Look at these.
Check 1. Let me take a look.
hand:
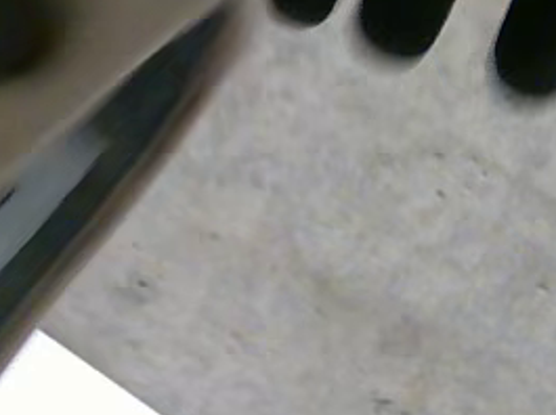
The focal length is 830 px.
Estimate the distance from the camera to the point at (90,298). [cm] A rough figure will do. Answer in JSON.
{"result_cm": 65}
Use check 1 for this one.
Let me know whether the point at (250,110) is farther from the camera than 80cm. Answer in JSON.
{"result": false}
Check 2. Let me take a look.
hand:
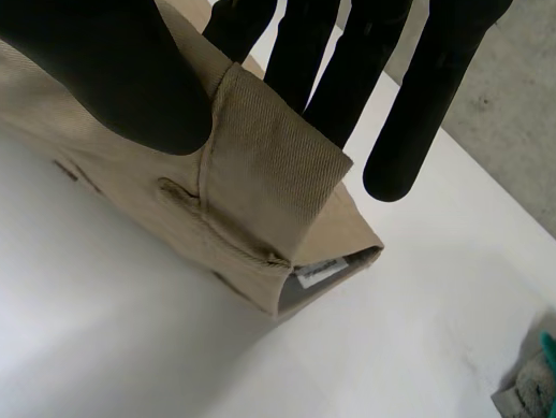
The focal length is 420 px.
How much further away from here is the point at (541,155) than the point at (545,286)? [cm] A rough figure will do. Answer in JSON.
{"result_cm": 9}
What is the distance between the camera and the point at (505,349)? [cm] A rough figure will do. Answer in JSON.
{"result_cm": 45}
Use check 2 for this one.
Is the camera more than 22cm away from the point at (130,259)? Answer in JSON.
{"result": true}
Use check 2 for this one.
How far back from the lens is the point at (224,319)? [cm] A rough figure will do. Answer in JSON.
{"result_cm": 31}
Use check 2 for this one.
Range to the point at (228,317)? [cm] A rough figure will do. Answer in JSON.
{"result_cm": 31}
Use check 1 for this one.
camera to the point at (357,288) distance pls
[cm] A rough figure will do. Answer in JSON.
{"result_cm": 62}
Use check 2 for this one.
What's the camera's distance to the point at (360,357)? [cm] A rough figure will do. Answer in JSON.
{"result_cm": 35}
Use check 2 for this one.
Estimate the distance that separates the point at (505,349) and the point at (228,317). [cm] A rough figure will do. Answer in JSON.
{"result_cm": 31}
